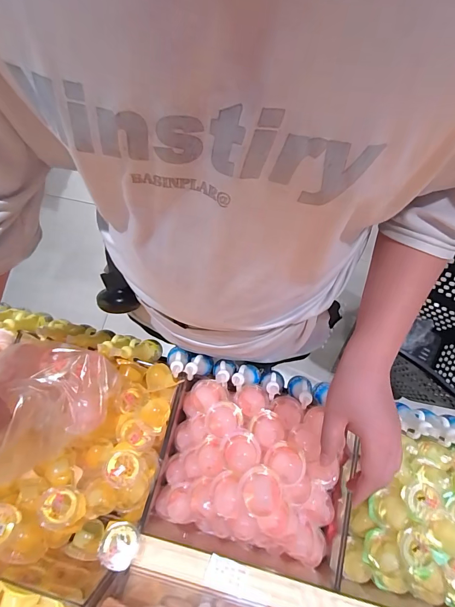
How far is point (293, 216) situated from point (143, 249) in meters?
0.154

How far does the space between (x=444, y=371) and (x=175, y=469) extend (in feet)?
3.980

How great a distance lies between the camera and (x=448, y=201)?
0.338 meters

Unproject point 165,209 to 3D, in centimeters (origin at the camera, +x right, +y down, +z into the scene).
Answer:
(-5.0, -7.6, 26.0)

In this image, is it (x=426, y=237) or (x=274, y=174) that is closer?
(x=274, y=174)

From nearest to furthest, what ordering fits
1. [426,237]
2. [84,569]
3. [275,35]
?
[275,35], [426,237], [84,569]

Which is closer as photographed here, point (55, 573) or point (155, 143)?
point (155, 143)

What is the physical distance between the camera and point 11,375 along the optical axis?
0.446m

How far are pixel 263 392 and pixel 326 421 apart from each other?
7.12 inches

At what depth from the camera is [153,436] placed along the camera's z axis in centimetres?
49.9

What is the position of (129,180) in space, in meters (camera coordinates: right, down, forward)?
(-0.074, -0.092, 0.240)

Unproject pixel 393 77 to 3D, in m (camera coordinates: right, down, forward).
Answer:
(0.081, -0.111, 0.157)

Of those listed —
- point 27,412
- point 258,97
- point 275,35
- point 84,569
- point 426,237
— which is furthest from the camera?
point 84,569

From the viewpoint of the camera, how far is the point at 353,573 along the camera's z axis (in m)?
0.490

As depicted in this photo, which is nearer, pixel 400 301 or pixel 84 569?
pixel 400 301

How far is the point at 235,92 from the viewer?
6.78 inches

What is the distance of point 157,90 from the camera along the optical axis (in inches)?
7.03

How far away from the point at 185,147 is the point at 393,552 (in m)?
0.595

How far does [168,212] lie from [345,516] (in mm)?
512

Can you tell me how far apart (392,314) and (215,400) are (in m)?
0.297

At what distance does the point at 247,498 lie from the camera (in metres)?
0.387

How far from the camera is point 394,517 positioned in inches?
19.15

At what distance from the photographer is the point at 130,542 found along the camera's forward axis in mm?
470
